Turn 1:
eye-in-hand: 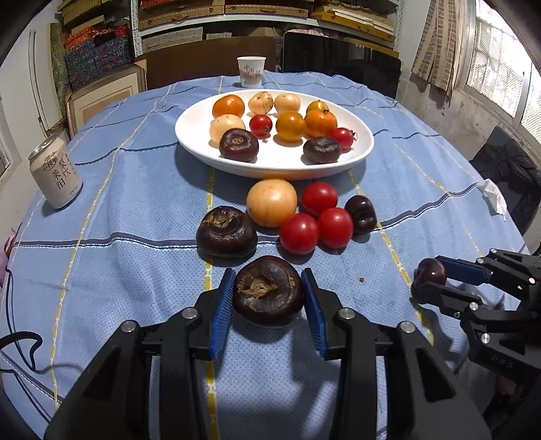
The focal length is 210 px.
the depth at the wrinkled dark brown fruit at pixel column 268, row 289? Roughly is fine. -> Roughly 10cm.
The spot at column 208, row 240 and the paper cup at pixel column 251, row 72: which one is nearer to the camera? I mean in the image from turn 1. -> That would be the spot at column 208, row 240.
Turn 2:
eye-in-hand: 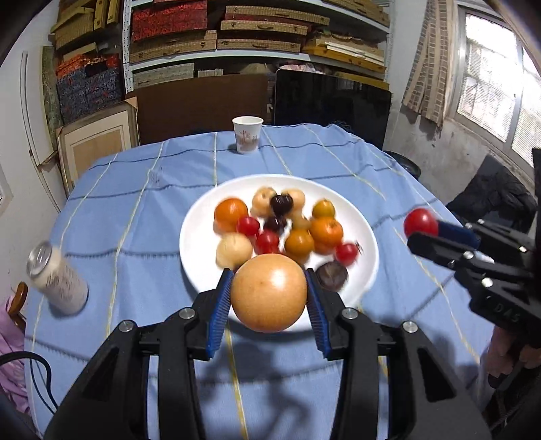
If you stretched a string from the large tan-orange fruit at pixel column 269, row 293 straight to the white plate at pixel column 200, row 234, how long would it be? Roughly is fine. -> 19cm
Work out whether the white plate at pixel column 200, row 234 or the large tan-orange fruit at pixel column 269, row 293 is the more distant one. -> The white plate lies farther out.
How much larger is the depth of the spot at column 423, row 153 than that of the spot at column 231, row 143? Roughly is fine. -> Estimated 67cm.
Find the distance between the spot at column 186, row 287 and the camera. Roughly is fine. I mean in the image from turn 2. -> The depth is 23cm.
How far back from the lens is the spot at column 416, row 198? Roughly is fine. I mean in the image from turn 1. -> 21cm or so.
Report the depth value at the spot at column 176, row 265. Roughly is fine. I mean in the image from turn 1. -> 15cm, roughly.
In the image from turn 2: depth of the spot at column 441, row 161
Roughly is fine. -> Close to 106cm.
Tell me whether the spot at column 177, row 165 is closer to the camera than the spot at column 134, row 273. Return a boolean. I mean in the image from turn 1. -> False
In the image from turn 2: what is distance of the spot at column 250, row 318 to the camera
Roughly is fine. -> That's 9cm.
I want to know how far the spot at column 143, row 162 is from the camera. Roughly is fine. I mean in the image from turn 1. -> The depth is 23cm.
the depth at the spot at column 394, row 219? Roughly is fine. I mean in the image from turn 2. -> I'd estimate 34cm.
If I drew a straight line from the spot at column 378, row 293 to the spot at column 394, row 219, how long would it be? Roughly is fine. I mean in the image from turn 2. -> Just about 18cm.
